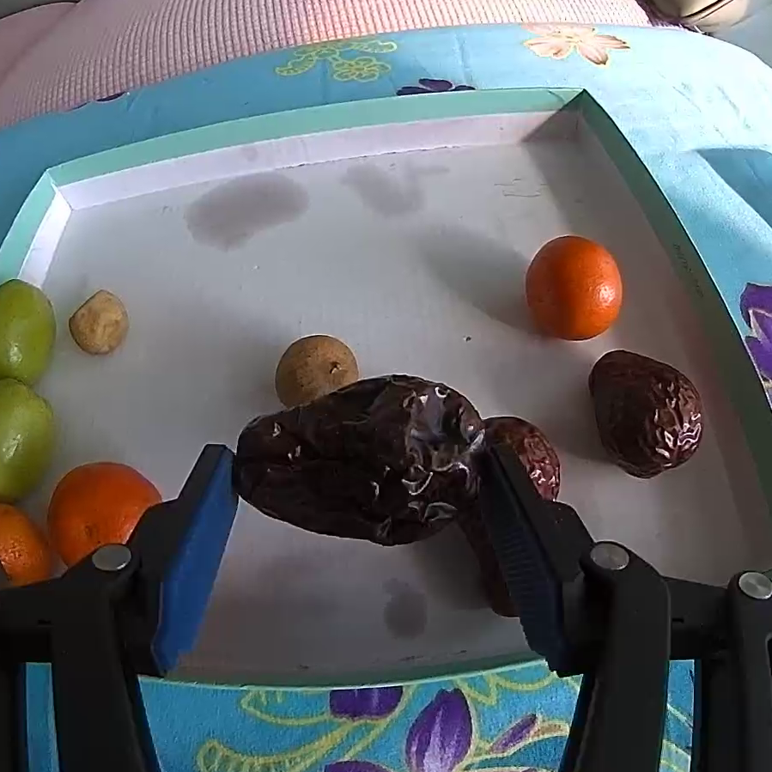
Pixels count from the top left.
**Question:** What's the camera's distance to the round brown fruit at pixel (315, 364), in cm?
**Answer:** The round brown fruit at pixel (315, 364) appears at a camera distance of 16.0 cm.

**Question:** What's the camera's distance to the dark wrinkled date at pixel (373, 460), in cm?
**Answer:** The dark wrinkled date at pixel (373, 460) appears at a camera distance of 10.0 cm.

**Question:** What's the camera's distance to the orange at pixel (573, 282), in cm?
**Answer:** The orange at pixel (573, 282) appears at a camera distance of 15.9 cm.

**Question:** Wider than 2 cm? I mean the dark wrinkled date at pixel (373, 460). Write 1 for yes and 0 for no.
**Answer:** 1

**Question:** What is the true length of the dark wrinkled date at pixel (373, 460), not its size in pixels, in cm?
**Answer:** End to end, the dark wrinkled date at pixel (373, 460) spans about 5.0 cm.

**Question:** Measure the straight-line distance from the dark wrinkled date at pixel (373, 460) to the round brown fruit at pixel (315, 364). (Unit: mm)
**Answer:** The actual distance between the dark wrinkled date at pixel (373, 460) and the round brown fruit at pixel (315, 364) is close to 64 mm.

